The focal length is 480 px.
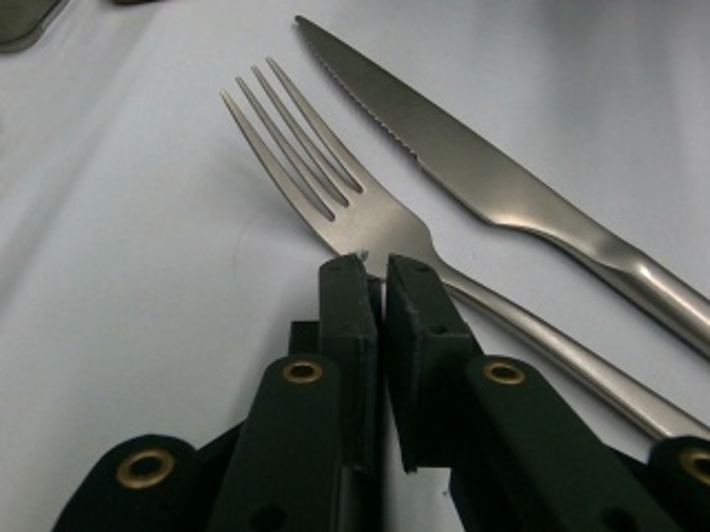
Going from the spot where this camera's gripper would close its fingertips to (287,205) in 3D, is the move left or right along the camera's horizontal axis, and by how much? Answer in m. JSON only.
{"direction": "left", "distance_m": 0.022}

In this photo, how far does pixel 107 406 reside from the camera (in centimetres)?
10.1

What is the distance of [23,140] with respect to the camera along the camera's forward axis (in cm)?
13.1

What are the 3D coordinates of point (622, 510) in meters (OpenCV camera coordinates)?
(0.026, 0.023, 0.047)

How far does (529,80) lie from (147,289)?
0.132 meters

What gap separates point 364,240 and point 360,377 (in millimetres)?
56

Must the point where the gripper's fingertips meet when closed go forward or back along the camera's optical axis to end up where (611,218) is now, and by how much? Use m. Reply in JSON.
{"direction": "forward", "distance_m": 0.021}

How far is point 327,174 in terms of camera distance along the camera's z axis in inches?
5.19

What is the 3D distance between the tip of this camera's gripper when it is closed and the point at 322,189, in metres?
0.034

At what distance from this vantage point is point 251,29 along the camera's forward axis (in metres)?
0.159

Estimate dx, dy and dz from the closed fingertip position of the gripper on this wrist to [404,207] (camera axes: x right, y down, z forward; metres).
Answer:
(0.009, -0.023, 0.016)

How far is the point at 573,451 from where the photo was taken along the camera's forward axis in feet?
0.179

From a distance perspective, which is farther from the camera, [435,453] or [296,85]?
[296,85]

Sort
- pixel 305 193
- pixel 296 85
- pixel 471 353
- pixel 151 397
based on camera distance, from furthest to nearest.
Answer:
pixel 296 85
pixel 305 193
pixel 151 397
pixel 471 353

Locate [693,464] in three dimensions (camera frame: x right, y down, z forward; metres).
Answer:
(0.038, 0.022, 0.056)

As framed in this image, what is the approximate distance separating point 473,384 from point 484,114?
0.107 meters

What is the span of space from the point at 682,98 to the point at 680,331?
8.6 cm

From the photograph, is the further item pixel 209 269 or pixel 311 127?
pixel 311 127

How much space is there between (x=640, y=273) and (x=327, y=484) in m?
0.104

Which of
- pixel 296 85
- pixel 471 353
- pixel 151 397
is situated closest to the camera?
pixel 471 353

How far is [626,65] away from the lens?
0.165m

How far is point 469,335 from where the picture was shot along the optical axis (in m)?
0.073

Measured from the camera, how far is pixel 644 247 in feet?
0.431

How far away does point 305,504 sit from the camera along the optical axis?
0.046m

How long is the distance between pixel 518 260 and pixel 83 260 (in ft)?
0.361

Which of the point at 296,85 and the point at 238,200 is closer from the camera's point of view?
the point at 238,200

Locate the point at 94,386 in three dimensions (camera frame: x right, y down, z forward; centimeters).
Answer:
(-5.8, 2.7, 10.3)
